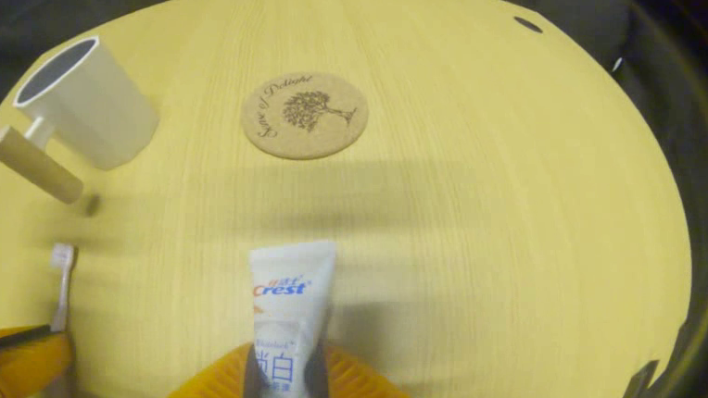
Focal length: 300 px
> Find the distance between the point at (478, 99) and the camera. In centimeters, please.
23 cm
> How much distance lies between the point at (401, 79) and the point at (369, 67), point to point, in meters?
0.03 m
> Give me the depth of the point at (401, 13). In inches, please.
12 in
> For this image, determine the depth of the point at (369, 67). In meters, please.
0.24 m
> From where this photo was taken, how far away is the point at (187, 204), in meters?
0.16 m
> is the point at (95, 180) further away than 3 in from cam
Yes
